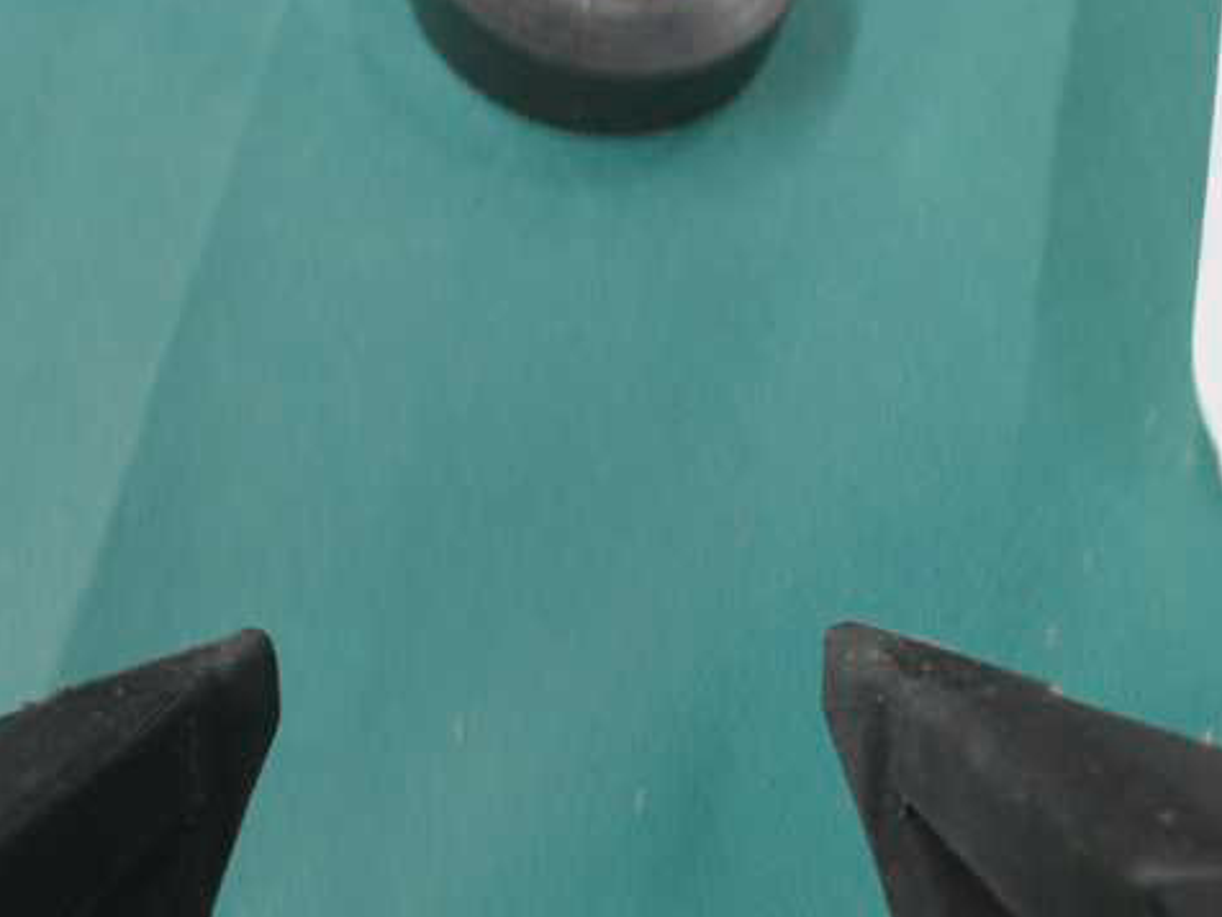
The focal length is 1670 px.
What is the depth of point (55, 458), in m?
0.258
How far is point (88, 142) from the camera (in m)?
0.275
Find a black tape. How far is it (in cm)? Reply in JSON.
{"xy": [602, 19], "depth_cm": 27.5}
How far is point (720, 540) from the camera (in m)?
0.269
